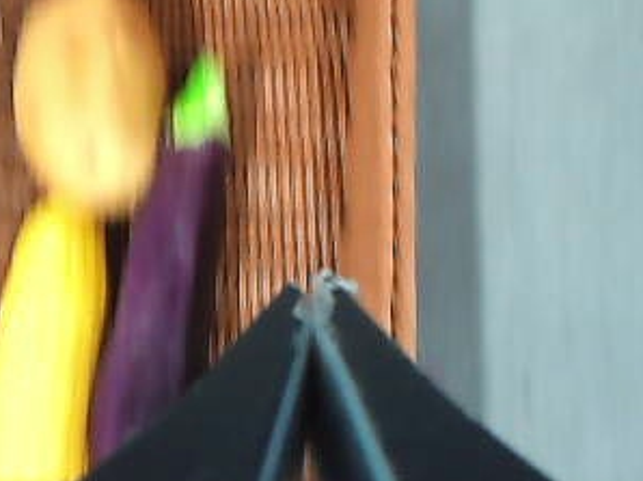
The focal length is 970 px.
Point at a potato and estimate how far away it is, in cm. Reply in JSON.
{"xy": [87, 65], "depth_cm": 37.5}
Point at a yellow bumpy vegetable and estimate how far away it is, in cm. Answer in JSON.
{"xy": [50, 326], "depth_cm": 36.5}
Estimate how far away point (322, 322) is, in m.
0.114
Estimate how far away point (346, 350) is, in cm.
10.6
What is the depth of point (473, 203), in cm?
40.7
